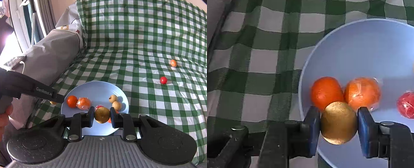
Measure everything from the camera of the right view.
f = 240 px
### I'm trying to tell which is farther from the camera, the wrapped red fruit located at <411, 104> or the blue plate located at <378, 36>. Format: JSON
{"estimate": "blue plate"}

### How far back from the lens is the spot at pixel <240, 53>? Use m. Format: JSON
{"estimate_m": 0.275}

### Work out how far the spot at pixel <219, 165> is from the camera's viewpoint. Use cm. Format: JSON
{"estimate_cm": 6.8}

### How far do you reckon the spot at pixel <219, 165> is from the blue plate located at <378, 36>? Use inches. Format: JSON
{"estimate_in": 10.0}

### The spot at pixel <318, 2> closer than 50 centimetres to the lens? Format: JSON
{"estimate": true}

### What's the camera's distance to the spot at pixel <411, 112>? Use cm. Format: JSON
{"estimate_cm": 23.4}

